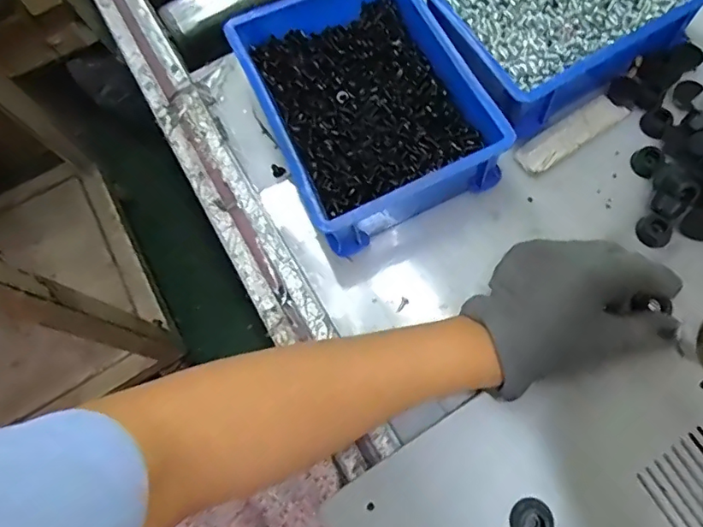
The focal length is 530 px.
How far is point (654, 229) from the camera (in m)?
0.382
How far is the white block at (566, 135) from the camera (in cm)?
42.3
